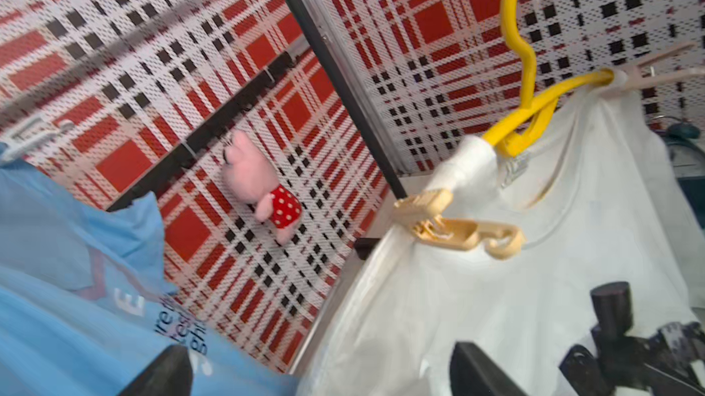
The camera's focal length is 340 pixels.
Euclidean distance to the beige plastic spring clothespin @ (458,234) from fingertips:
8.7 cm
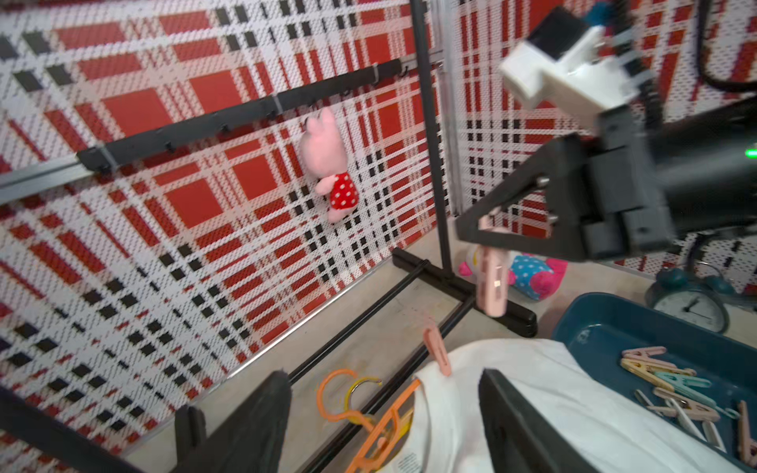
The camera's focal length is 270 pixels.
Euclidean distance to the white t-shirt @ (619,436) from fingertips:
28.3 cm
